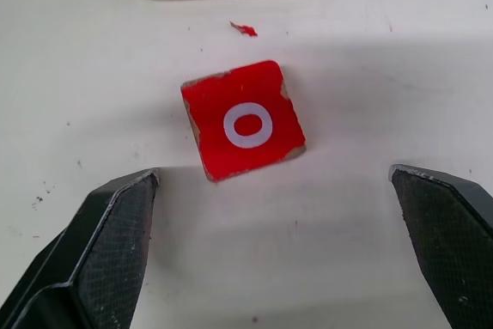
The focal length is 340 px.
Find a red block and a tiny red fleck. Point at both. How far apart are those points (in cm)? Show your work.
Red block: at (245, 123), depth ≈ 10.4 cm
Tiny red fleck: at (245, 30), depth ≈ 11.3 cm
Gap in the image plane ≈ 3.2 cm
Depth gap = 11.3 - 10.4 = 0.9 cm
Straight-line distance = √(gap in the image plane² + depth gap²) = √(3.2² + 0.9²) = 3.3 cm
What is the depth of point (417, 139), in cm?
11.2
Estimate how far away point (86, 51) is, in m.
0.108
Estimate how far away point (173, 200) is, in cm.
10.3
